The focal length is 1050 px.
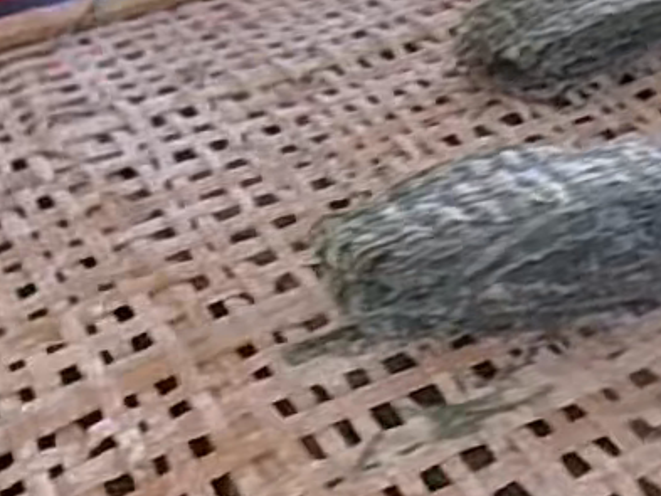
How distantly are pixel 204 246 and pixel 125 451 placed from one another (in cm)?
12.5

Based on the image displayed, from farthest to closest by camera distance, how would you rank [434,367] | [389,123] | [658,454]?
[389,123]
[434,367]
[658,454]

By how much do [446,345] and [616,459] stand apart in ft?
0.293

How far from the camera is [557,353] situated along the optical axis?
1.485ft

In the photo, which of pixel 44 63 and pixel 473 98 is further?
pixel 44 63

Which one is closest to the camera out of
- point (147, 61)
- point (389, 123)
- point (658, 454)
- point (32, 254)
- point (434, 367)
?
point (658, 454)

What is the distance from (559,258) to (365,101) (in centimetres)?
19.7

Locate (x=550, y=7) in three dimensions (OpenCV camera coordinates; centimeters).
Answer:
(12.6, -13.7, 59.4)

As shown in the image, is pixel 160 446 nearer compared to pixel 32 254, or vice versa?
pixel 160 446

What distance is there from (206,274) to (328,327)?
0.225 ft

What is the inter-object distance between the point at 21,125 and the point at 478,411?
0.335 metres

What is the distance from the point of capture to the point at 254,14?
28.67 inches

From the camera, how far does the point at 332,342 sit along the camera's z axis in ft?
1.500

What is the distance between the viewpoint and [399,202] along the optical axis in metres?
0.453

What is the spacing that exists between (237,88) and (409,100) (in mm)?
105

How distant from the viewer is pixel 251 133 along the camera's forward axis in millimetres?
592

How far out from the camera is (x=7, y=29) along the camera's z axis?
0.729 m

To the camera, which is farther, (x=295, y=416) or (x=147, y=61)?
(x=147, y=61)

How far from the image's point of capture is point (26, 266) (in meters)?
0.508

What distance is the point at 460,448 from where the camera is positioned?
1.356ft

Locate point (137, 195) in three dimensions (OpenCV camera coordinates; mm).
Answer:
(-100, -27, 547)

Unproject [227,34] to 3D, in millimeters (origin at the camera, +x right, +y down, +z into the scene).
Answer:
(-68, -143, 702)

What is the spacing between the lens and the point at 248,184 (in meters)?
0.552
